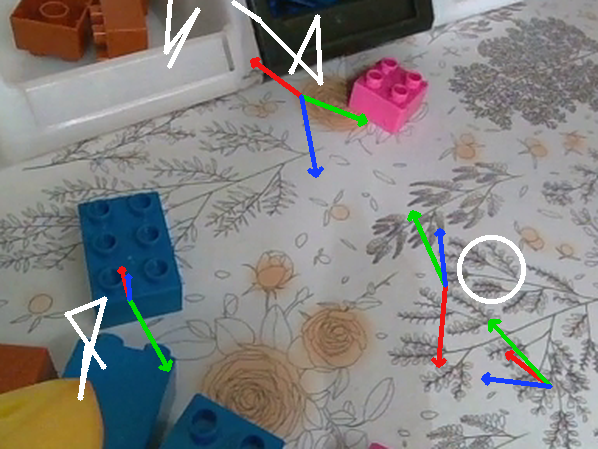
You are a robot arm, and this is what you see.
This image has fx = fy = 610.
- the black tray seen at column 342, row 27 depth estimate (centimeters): 32.0
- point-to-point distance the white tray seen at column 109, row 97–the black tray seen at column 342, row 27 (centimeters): 12.9
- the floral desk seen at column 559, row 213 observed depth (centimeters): 31.3
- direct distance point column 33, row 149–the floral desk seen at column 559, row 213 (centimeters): 25.5
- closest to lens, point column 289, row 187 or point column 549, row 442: point column 549, row 442
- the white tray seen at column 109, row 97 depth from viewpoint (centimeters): 26.4
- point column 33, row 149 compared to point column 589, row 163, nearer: point column 33, row 149
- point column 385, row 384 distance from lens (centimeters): 24.4
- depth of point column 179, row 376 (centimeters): 23.5
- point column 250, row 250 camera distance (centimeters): 27.3
